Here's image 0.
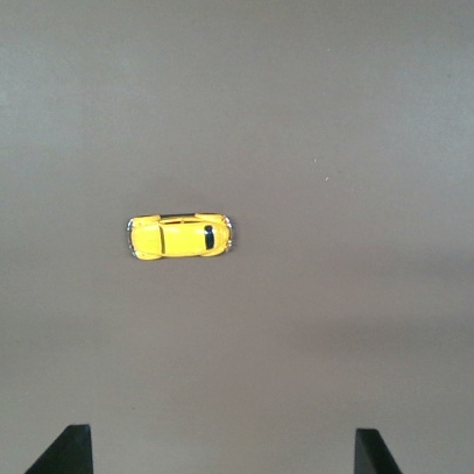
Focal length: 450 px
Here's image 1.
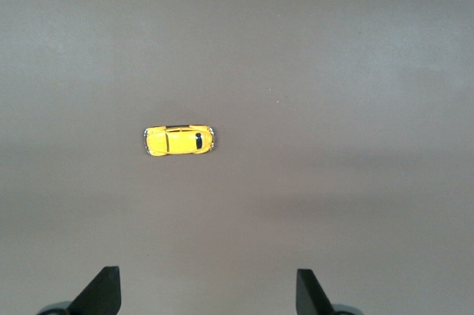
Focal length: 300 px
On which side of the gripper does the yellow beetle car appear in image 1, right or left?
Left.

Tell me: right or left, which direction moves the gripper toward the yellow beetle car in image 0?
Left.

